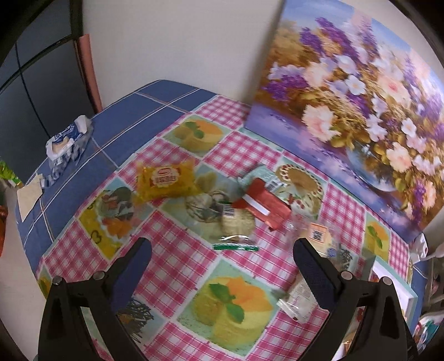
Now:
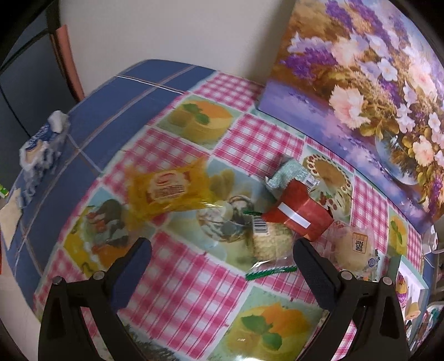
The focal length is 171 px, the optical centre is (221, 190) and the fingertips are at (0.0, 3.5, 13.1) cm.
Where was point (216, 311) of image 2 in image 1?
[189, 275]
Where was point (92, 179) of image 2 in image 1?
[110, 172]
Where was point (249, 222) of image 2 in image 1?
[223, 210]
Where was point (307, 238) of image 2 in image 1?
[269, 225]
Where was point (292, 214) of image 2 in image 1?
[253, 203]
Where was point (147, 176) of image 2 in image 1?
[151, 169]
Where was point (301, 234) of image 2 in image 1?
[262, 220]
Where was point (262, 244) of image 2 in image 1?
[229, 223]
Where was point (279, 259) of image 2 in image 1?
[241, 237]
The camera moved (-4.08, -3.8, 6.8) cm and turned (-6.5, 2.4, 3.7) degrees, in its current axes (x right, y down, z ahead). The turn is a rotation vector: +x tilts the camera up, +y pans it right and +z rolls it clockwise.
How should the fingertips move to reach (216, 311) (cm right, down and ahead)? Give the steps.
In image 1: (189, 275)
Lens distortion: too large to triangulate
Depth ≈ 15.3 cm
Right of the camera ≈ -0.5 cm
Down from the camera ≈ 13.2 cm
From the fingertips = (right, down, depth) - fingertips = (-0.5, 13.2, 15.3) - (0.0, 3.5, 13.1) = (-0.5, 9.7, 2.2) cm
Between the fingers? no
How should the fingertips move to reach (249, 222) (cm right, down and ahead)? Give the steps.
In image 1: (223, 210)
Lens distortion: small
With the camera's turn undone = (223, 210) rotated by (6.5, -2.4, -3.7) degrees = (216, 191)
Disparity in x = 216 - 249 = -33 px
Pixels from centre = 216 - 221 = -5 px
Depth = (focal length × move right - pixels from centre × move ahead) / disparity = (171 × (-4.08) - (-5) × 6.8) / (-33) = (-697.68 - (-34)) / (-33) = -663.68 / (-33) = 20.1 cm
Right of the camera = (x - centre x) × depth / focal length = (249 - 221) × 20.1 / 171 = 3.3 cm
Down from the camera = (y - centre y) × depth / focal length = (222 - 190) × 20.1 / 171 = 3.8 cm
From the fingertips = (right, down, depth) - fingertips = (3.3, 3.8, 20.1) - (0.0, 3.5, 13.1) = (3.3, 0.3, 7.0) cm
Between the fingers? no
